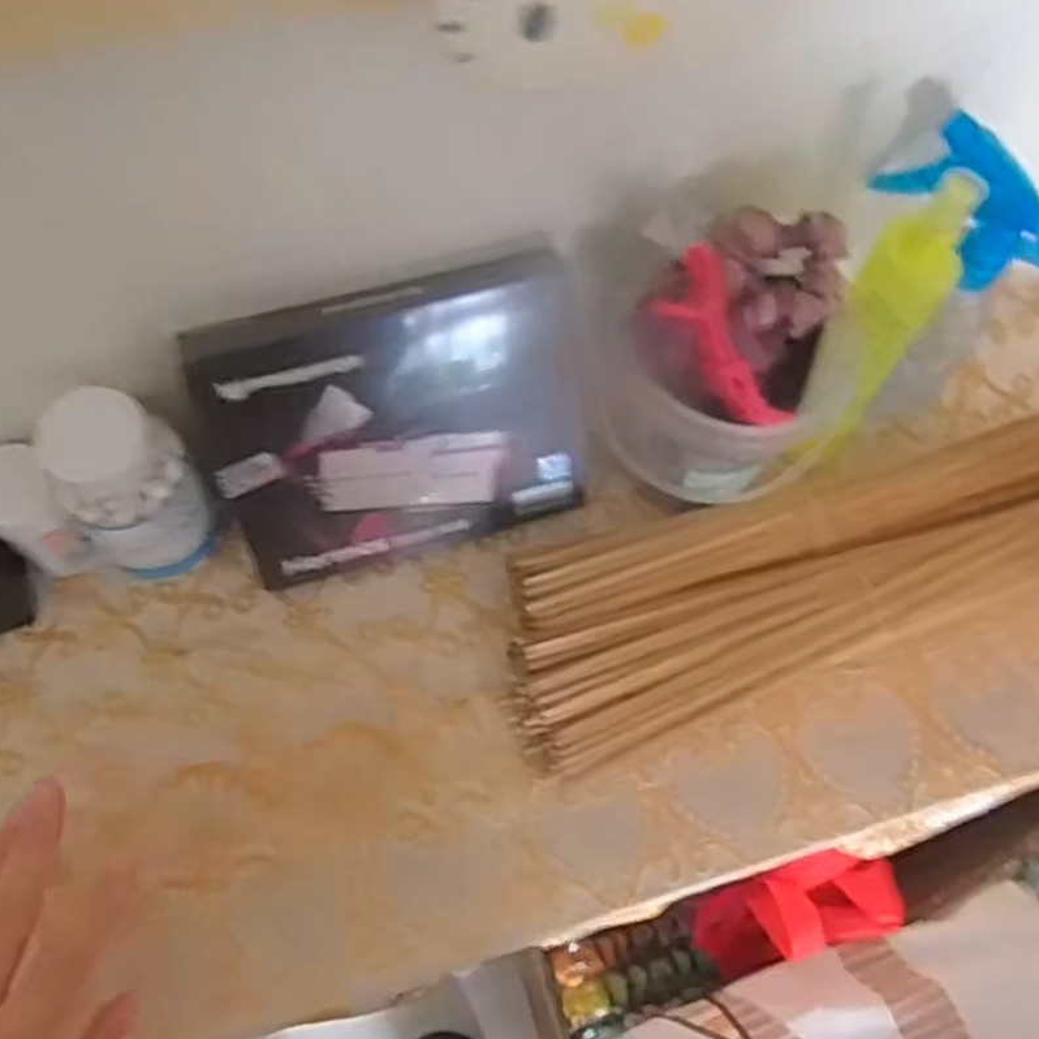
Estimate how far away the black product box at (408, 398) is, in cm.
51.3
